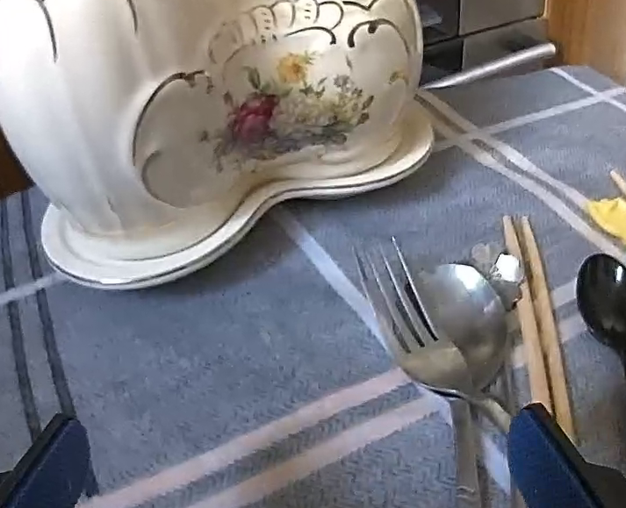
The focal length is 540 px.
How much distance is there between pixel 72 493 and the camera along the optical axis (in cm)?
9.6

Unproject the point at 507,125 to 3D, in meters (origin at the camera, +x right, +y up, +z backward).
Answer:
(0.116, 0.077, -0.300)

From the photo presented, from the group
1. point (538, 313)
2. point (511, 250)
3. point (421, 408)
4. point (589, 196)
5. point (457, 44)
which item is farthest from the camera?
point (457, 44)

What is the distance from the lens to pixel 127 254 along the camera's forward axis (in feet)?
0.657

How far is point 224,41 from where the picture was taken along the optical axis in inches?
6.47

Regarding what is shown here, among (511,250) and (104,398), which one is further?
(511,250)

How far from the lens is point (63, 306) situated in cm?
21.5

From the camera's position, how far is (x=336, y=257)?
227 millimetres

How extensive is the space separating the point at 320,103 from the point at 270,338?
0.089 meters

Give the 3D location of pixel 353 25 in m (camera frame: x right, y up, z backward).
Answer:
(0.015, 0.081, -0.181)

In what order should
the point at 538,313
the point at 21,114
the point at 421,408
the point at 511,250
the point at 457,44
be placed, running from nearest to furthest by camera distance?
the point at 21,114 → the point at 421,408 → the point at 538,313 → the point at 511,250 → the point at 457,44

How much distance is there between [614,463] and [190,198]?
173mm

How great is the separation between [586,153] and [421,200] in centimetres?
11.1

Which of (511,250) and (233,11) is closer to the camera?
(233,11)

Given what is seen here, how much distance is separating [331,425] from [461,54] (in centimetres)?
60.2

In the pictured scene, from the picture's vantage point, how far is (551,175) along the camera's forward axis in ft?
0.859

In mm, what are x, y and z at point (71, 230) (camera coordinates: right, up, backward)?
(-100, 10, -209)

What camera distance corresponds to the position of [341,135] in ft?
0.696

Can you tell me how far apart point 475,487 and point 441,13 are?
57.8cm

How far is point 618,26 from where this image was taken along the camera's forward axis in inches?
34.25

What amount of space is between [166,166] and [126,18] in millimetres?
52

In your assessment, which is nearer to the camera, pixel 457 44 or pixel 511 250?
pixel 511 250

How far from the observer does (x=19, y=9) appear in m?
0.129
